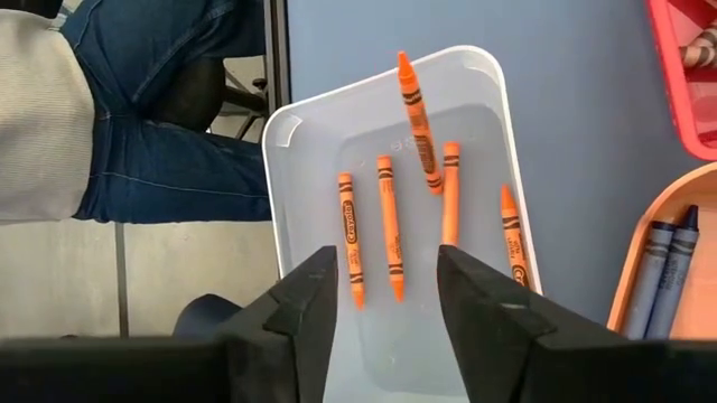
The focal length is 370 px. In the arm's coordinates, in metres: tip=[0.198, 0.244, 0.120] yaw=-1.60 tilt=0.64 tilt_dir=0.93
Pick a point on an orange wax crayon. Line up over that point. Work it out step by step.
Orange wax crayon: pixel (392, 235)
Spot straight below the gripper: (481, 232)
Error right in the picture ~ -0.051 m
Error up in the picture ~ -0.004 m
Picture right, in the arm's axes = (cos(yaw), sin(yaw)) = (cos(-1.60), sin(-1.60)) = (-0.029, -1.000)
Picture up, in the arm's axes = (-sin(yaw), cos(yaw)) = (1.000, -0.029)
Move = error right * picture right + error up * picture up = -0.051 * (-0.029, -1.000) + (-0.004) * (1.000, -0.029) = (-0.003, 0.051) m
Goal = tip + move = (0.198, 0.244) + (-0.003, 0.051) = (0.195, 0.295) m
Distance to move = sqrt((-0.003)**2 + 0.051**2) = 0.051 m
Lined up before moving (within 0.02 m)? 0.051 >= 0.02, so no
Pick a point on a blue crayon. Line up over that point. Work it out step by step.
Blue crayon: pixel (686, 235)
Spot straight below the gripper: (481, 232)
Error right in the picture ~ 0.091 m
Error up in the picture ~ 0.003 m
Picture right, in the arm's axes = (cos(yaw), sin(yaw)) = (cos(-1.60), sin(-1.60)) = (-0.029, -1.000)
Picture up, in the arm's axes = (-sin(yaw), cos(yaw)) = (1.000, -0.029)
Move = error right * picture right + error up * picture up = 0.091 * (-0.029, -1.000) + 0.003 * (1.000, -0.029) = (0.000, -0.091) m
Goal = tip + move = (0.198, 0.244) + (0.000, -0.091) = (0.198, 0.153) m
Distance to move = sqrt(0.000**2 + (-0.091)**2) = 0.091 m
Lined up before moving (within 0.02 m)? 0.091 >= 0.02, so no
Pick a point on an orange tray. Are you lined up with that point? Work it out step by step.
Orange tray: pixel (690, 184)
Spot straight below the gripper: (481, 232)
Error right in the picture ~ 0.083 m
Error up in the picture ~ 0.024 m
Picture right, in the arm's axes = (cos(yaw), sin(yaw)) = (cos(-1.60), sin(-1.60)) = (-0.029, -1.000)
Picture up, in the arm's axes = (-sin(yaw), cos(yaw)) = (1.000, -0.029)
Move = error right * picture right + error up * picture up = 0.083 * (-0.029, -1.000) + 0.024 * (1.000, -0.029) = (0.022, -0.084) m
Goal = tip + move = (0.198, 0.244) + (0.022, -0.084) = (0.220, 0.160) m
Distance to move = sqrt(0.022**2 + (-0.084)**2) = 0.087 m
Lined up (within 0.02 m)? 0.087 >= 0.02, so no
